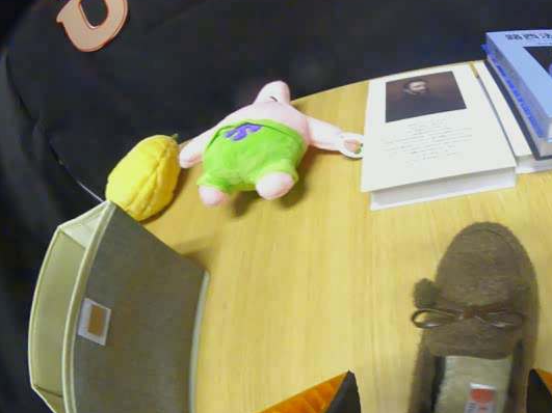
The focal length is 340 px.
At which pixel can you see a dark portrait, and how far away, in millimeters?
(420, 97), 443 millimeters

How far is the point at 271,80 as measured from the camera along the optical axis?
0.74m

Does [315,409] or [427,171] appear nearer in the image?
[315,409]

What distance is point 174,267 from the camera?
40.8 centimetres

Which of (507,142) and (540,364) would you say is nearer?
(540,364)

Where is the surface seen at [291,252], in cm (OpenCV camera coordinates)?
(1.8, 6.3, 41.0)

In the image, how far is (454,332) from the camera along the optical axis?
6.90 inches

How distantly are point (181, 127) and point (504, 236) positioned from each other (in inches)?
34.89

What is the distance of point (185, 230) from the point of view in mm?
563

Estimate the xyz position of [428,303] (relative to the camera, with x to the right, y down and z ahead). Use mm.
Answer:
(99, 76, 204)

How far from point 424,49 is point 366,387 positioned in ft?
2.22

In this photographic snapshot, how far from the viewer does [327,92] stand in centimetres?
65.6

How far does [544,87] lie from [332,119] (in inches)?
14.25

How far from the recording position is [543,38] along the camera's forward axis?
322 millimetres

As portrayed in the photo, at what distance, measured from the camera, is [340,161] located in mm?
478

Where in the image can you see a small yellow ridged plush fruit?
(143, 177)

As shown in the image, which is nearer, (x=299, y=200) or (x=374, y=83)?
(x=299, y=200)

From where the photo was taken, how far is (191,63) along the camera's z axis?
2.448 feet

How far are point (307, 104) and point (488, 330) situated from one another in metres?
0.59
